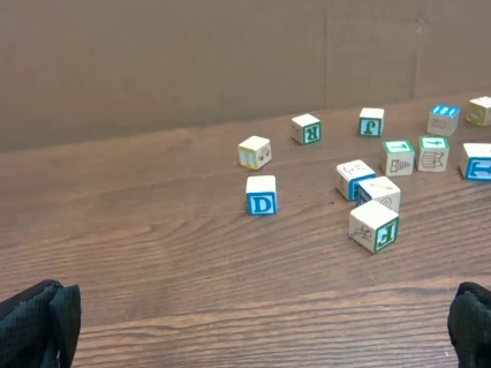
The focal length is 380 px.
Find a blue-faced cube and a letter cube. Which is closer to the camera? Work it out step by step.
Blue-faced cube: at (477, 164), depth ≈ 40.3 cm
Letter cube: at (372, 219), depth ≈ 32.8 cm
Compare the depths: 32.8 < 40.3
Closer: letter cube
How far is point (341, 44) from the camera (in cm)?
58.3
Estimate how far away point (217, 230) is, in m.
0.384
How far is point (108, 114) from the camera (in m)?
0.631
